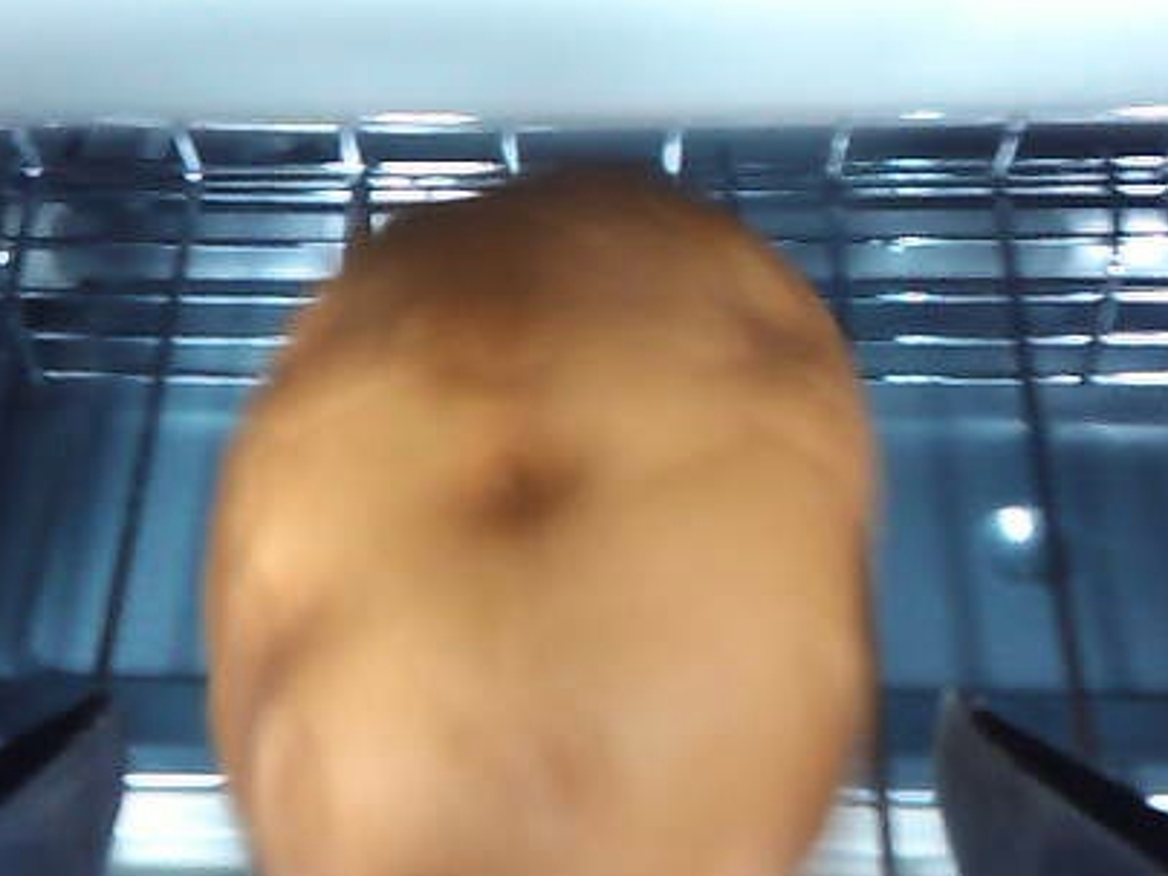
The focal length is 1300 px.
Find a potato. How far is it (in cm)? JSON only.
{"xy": [547, 579], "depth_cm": 10.4}
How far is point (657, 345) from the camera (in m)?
0.115
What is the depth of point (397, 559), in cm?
10.7
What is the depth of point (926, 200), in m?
0.240
